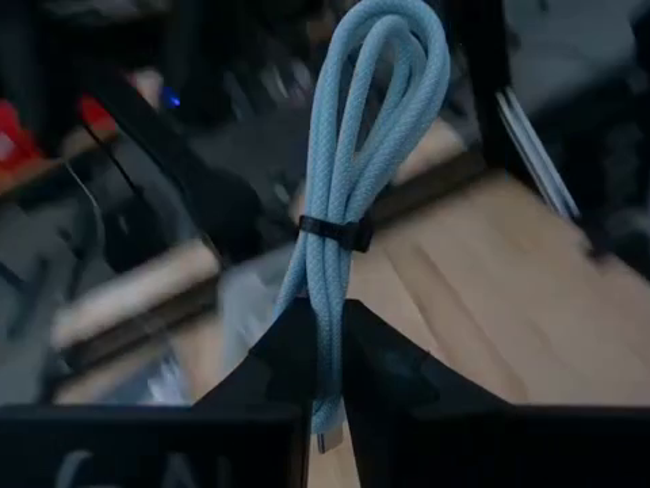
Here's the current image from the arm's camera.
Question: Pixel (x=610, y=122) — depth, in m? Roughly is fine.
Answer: Depth: 0.61 m.

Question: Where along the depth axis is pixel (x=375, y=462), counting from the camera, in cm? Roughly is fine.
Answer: It's about 8 cm away.

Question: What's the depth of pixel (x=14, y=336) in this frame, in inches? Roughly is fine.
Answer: Close to 94 in.

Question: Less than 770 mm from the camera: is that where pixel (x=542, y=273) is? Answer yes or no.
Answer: Yes.

